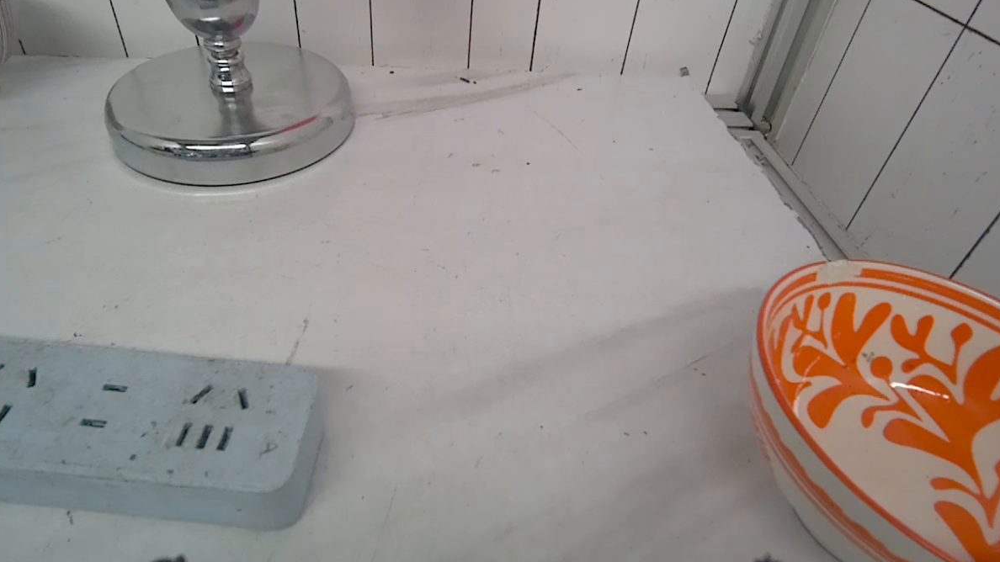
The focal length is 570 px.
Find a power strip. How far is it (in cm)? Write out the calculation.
Position in the image: (61, 425)
Endpoints: (15, 501), (32, 340)
Size in the image = √((32 - 15)² + (501 - 340)²) = 162 px
Actual size ≈ 5.2 cm
Depth = focal length × actual size / size in the image = 570 × 5.2 / 162 = 18.3 cm
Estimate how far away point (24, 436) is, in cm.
17.8
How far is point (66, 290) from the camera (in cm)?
26.0
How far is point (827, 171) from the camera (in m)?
0.416
